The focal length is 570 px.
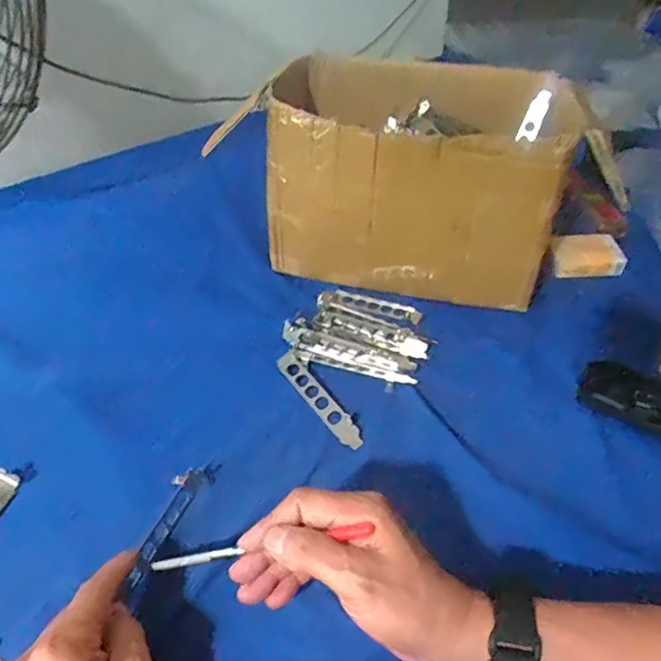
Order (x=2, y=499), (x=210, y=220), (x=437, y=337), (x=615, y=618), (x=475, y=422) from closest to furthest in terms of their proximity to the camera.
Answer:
(x=615, y=618), (x=2, y=499), (x=475, y=422), (x=437, y=337), (x=210, y=220)

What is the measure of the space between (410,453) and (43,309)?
419 mm

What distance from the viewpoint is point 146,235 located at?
667 millimetres

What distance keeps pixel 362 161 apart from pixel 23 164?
877 millimetres

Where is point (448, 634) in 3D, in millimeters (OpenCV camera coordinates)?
(63, 164, 306)

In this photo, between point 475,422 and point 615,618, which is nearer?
point 615,618

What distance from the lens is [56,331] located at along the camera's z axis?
0.587m

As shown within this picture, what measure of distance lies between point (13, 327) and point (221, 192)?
26.4 centimetres

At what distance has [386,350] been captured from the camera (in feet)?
1.834

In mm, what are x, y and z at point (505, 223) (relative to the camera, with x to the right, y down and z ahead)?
(165, -100, 535)

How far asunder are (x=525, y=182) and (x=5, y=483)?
498 mm

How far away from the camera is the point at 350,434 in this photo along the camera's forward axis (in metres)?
0.490

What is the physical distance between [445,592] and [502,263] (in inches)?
14.04

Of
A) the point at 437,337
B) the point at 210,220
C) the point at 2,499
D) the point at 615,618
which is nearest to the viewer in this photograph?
the point at 615,618

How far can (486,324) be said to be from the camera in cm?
59.6

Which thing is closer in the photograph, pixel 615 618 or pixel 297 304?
pixel 615 618

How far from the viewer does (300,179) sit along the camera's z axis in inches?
22.31

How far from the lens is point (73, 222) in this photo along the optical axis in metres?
0.719

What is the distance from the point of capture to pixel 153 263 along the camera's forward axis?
0.635m

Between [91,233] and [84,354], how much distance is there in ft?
0.657

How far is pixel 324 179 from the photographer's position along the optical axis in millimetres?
555

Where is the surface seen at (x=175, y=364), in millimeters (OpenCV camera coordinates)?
(-151, 33, 554)

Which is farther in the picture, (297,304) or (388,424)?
(297,304)
